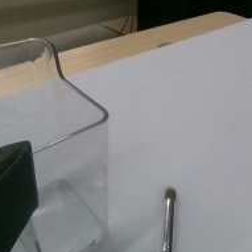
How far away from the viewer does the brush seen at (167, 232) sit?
17.3 centimetres.
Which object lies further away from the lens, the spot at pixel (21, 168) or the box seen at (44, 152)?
The box seen at (44, 152).
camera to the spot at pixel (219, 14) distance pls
60.4 centimetres.
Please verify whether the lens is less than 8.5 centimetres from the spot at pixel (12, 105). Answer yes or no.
No.
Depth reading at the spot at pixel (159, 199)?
19.5 centimetres.
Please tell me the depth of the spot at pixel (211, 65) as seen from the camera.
36.0 centimetres.
